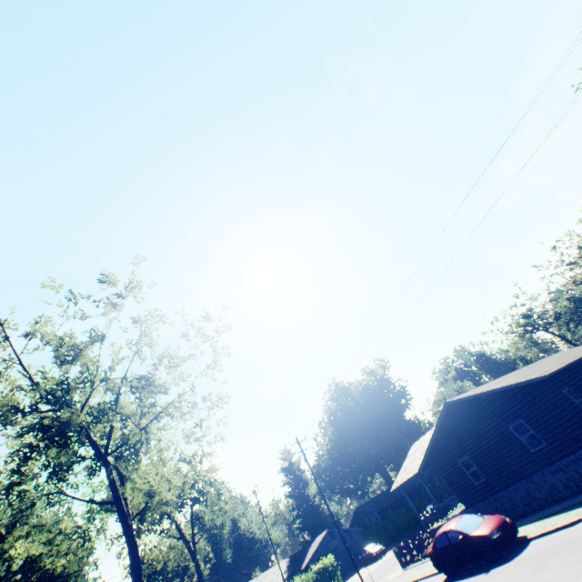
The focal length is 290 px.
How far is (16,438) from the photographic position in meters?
17.4

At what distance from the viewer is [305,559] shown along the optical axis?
42.8 m

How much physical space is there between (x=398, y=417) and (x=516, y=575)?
188 feet

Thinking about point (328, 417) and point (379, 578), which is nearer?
point (379, 578)

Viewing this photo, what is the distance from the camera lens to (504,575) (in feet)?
35.4

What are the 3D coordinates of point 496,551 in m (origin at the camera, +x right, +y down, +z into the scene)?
(8.86, 11.21, 12.52)

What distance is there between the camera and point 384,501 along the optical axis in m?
55.5

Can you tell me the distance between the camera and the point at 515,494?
51.6ft

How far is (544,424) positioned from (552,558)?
9.18 m

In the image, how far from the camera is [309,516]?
6159cm

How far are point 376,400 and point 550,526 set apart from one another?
64707mm

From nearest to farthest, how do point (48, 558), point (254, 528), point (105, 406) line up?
point (105, 406) < point (48, 558) < point (254, 528)

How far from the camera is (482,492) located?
19.7 meters

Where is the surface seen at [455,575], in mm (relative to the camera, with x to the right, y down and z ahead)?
(7981, 13817, 14148)

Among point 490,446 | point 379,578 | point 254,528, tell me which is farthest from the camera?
point 254,528

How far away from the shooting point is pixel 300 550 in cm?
4962

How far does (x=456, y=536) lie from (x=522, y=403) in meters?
8.61

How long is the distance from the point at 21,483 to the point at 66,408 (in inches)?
252

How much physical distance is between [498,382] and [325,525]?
5556 cm

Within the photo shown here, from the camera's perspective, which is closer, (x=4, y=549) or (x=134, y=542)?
(x=134, y=542)

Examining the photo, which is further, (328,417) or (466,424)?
(328,417)

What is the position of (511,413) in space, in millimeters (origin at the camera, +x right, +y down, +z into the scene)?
(13676, 7585, 18047)

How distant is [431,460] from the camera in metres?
22.8
